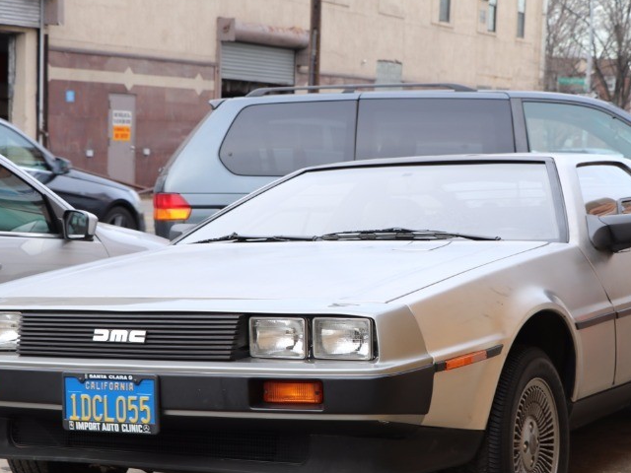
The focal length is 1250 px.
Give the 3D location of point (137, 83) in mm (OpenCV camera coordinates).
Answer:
(-3529, -3041, 24949)

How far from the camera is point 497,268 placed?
165 inches

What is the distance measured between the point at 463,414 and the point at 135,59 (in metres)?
21.7

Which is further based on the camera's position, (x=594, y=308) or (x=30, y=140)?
(x=30, y=140)

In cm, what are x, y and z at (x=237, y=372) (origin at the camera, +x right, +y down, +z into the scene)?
(-23, 40, 367)

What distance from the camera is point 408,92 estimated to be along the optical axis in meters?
8.81

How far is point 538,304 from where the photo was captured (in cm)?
423

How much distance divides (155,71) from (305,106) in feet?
55.9

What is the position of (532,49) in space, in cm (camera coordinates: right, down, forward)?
(692, -595, 3961)

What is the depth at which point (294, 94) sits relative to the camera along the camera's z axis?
911 centimetres

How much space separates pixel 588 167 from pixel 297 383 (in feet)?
7.63

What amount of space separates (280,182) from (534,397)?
1.88 meters

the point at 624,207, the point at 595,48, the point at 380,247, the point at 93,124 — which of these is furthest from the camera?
the point at 595,48

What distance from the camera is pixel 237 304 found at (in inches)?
149

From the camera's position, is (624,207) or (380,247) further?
(624,207)

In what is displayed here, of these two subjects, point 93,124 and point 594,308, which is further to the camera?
point 93,124

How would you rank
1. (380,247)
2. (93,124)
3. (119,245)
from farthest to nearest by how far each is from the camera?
(93,124) → (119,245) → (380,247)

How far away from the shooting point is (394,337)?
3613 millimetres

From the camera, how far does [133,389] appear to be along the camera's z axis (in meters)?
3.80

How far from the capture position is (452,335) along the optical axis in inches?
150

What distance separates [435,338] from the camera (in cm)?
374

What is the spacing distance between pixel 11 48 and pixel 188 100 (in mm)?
4669

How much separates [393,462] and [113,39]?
70.3 ft
